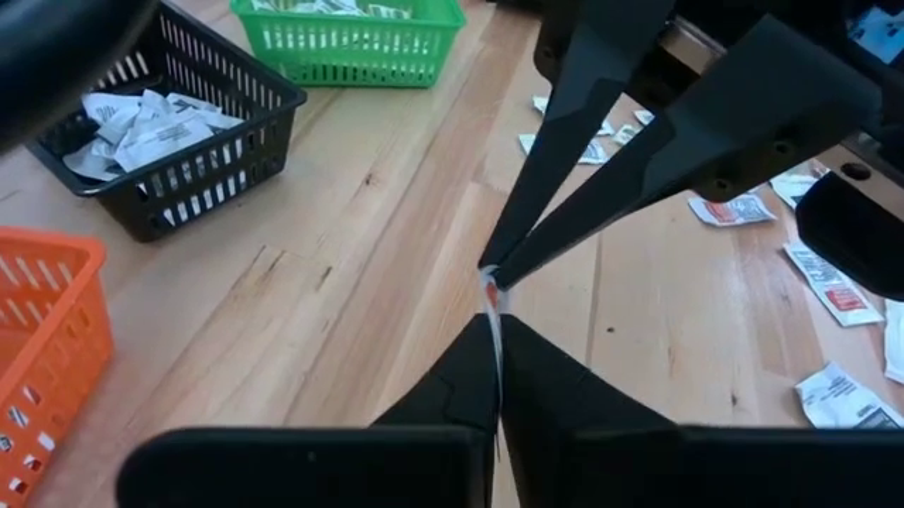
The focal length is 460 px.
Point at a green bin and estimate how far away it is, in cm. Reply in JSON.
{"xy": [328, 50], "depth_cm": 31.4}
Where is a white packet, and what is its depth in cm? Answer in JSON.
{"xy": [839, 295], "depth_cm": 28.6}
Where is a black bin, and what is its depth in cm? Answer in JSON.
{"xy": [184, 61], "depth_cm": 29.0}
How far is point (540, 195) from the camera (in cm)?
10.3
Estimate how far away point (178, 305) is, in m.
0.211
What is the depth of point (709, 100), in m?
0.097
